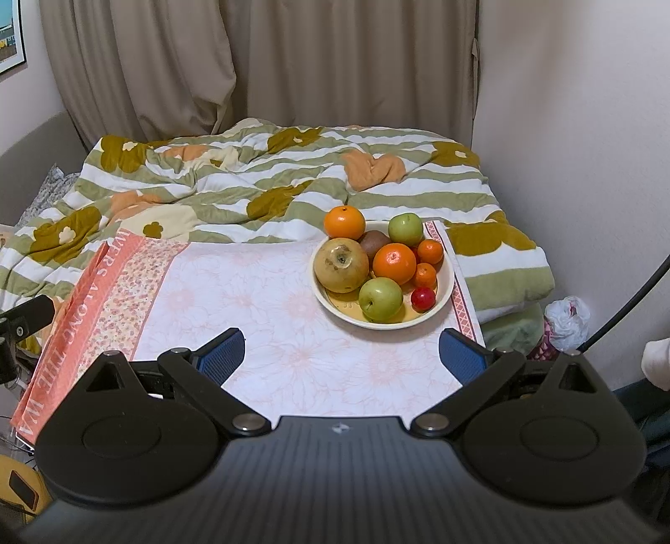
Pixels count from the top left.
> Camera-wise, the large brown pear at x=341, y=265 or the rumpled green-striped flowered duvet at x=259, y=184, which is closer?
The large brown pear.
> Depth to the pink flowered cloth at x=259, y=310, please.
Approximately 42.1 cm.
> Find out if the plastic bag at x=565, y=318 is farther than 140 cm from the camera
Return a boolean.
False
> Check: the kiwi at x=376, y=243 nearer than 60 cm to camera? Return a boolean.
True
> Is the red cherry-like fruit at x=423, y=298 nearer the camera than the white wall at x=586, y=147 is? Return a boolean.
True
